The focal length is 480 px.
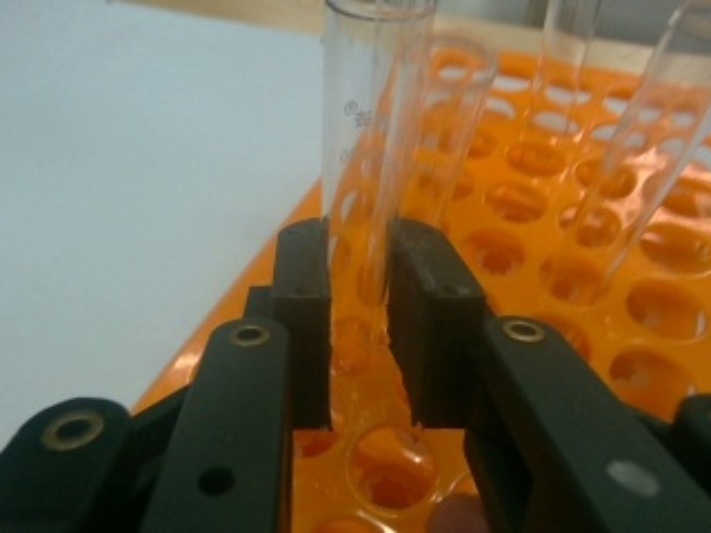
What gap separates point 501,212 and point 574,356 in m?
0.090

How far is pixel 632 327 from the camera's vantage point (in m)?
0.126

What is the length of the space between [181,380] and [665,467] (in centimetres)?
9.1

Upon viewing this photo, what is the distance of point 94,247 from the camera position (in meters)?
0.212

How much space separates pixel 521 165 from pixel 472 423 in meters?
0.111

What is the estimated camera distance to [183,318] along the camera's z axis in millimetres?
187

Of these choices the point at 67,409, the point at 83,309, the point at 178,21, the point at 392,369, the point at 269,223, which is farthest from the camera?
the point at 178,21

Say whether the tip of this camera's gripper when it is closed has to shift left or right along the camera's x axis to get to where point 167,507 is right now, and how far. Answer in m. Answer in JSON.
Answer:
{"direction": "left", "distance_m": 0.018}

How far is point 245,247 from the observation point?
21.0 centimetres

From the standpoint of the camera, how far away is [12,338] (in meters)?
0.182

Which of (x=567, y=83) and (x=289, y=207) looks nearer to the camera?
(x=567, y=83)

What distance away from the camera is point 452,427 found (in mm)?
86

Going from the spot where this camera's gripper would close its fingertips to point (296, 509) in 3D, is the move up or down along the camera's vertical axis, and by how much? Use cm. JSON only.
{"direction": "down", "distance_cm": 4.3}

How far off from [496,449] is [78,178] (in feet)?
0.811

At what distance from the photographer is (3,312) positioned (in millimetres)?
190

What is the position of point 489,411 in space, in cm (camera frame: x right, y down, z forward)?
(2.0, 2.2, 7.5)

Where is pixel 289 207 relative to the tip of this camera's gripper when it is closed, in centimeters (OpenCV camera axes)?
(-3.2, -3.6, 11.2)

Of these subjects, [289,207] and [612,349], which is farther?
[289,207]

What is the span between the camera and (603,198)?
0.506 feet

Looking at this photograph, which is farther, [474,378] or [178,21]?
[178,21]

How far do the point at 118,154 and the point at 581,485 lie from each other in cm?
26.8

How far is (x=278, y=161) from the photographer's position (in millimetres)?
246

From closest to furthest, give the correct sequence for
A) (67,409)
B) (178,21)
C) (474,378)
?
1. (67,409)
2. (474,378)
3. (178,21)

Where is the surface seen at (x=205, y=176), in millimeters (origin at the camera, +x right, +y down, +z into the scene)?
(-76, -46, 240)

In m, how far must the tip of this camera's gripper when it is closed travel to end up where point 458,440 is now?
0.038

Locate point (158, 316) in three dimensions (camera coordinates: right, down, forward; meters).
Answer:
(-0.079, 0.020, 0.188)

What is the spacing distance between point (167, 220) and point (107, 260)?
32 millimetres
